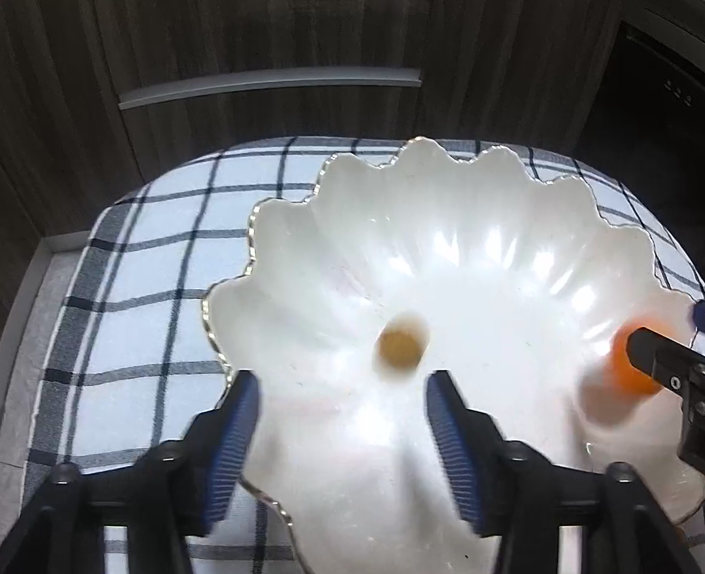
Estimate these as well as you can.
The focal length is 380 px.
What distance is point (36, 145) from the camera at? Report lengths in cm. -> About 56.8 cm.
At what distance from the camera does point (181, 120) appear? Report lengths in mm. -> 627 mm from the camera.
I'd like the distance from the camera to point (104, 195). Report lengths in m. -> The camera is 0.727 m from point (104, 195).
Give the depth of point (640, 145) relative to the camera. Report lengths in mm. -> 536 mm, roughly.
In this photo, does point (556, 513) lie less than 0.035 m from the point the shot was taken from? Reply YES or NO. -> NO
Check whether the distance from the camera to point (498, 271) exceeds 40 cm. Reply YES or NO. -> NO
